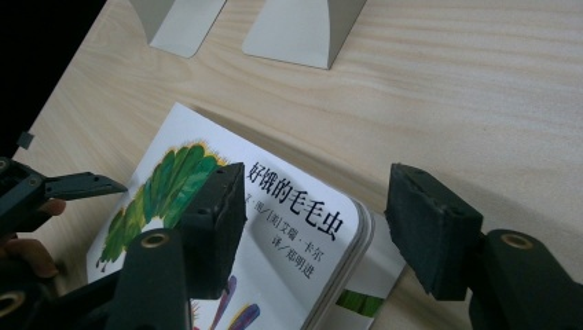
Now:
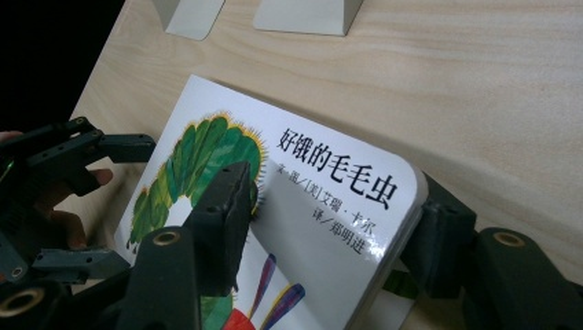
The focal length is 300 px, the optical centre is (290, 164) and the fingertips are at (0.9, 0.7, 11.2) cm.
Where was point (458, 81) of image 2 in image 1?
[422, 118]
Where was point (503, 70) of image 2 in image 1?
[457, 112]
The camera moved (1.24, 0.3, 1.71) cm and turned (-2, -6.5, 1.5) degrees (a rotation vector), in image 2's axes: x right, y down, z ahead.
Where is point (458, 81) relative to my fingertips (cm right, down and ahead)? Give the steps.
Match in image 1: (422, 118)
Lens distortion: small
Corrected for the turn = (422, 118) rotated by (2, 6.5, -1.5) degrees = (464, 100)
Parallax in y = 100 - 81 = 19 px
Pixels from centre = 100 - 164 = -64 px
Depth = (focal length × move down - pixels from centre × move ahead) / parallax = (300 × 0.3 - (-64) × 1.71) / 19 = (90 - (-109.44)) / 19 = 199.44 / 19 = 10.5 cm
Right of the camera = (x - centre x) × depth / focal length = (458 - 290) × 10.5 / 300 = 5.9 cm
Down from the camera = (y - centre y) × depth / focal length = (81 - 164) × 10.5 / 300 = -2.9 cm
Offset = (right, down, depth) - fingertips = (5.9, -2.9, 10.5) - (0.9, 0.7, 11.2) = (5.0, -3.6, -0.7) cm
Between the fingers? no
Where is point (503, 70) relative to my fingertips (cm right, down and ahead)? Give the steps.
Match in image 1: (457, 112)
Lens distortion: small
Corrected for the turn = (457, 112) rotated by (2, 6.5, -1.5) degrees = (505, 92)
Parallax in y = 92 - 70 = 22 px
Pixels from centre = 92 - 164 = -72 px
Depth = (focal length × move down - pixels from centre × move ahead) / parallax = (300 × 0.3 - (-72) × 1.71) / 22 = (90 - (-123.12)) / 22 = 213.12 / 22 = 9.7 cm
Right of the camera = (x - centre x) × depth / focal length = (503 - 290) × 9.7 / 300 = 6.9 cm
Down from the camera = (y - centre y) × depth / focal length = (70 - 164) × 9.7 / 300 = -3.0 cm
Offset = (right, down, depth) - fingertips = (6.9, -3.0, 9.7) - (0.9, 0.7, 11.2) = (6.0, -3.7, -1.5) cm
Between the fingers? no
